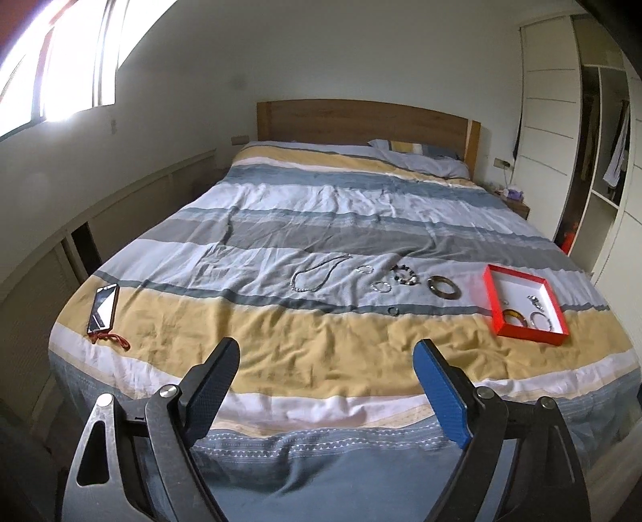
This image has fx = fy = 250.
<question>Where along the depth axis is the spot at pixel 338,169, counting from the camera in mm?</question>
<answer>1384 mm</answer>
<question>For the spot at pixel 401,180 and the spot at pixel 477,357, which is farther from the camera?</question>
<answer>the spot at pixel 401,180</answer>
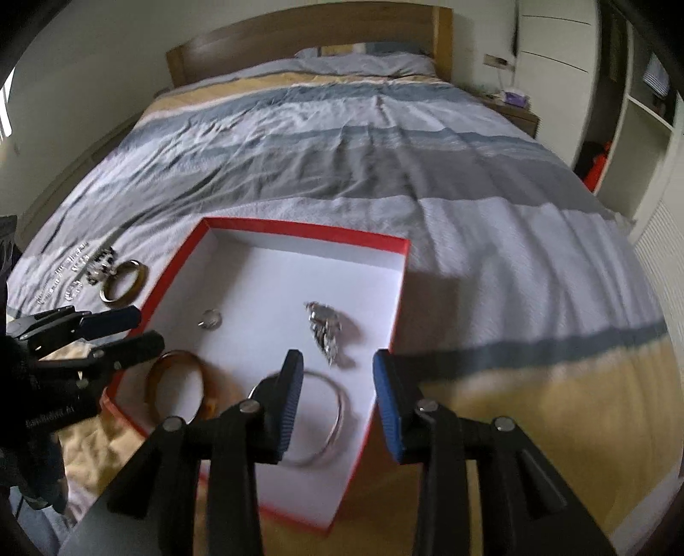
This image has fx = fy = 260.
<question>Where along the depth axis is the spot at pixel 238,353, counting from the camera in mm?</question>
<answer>193 mm</answer>
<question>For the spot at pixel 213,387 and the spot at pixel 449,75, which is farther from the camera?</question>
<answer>the spot at pixel 449,75</answer>
